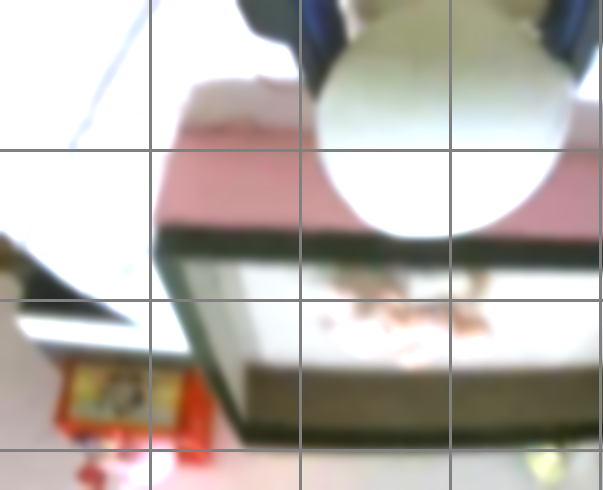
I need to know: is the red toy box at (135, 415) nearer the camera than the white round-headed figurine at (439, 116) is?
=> nope
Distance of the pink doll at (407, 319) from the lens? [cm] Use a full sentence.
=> The picture puts the pink doll at (407, 319) at a depth of 25.6 cm.
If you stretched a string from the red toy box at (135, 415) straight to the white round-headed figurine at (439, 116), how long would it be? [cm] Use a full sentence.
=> A straight line from the red toy box at (135, 415) to the white round-headed figurine at (439, 116) would be 116.6 cm long.
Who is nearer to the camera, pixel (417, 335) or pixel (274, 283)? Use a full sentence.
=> Measured from the camera, the closer of pixel (417, 335) and pixel (274, 283) is pixel (417, 335).
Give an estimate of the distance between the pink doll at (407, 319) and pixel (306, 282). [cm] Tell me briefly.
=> Straight-line distance, the pink doll at (407, 319) to pixel (306, 282): 6.4 cm.
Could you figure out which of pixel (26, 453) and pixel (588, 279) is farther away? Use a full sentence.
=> Of the two, pixel (26, 453) and pixel (588, 279), the farther is pixel (26, 453).
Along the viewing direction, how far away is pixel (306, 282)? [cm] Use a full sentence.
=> Pixel (306, 282) appears at a camera distance of 30.0 cm.
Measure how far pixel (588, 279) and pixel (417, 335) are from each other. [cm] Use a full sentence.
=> The segment joining pixel (588, 279) and pixel (417, 335) has a length of 10.6 cm.
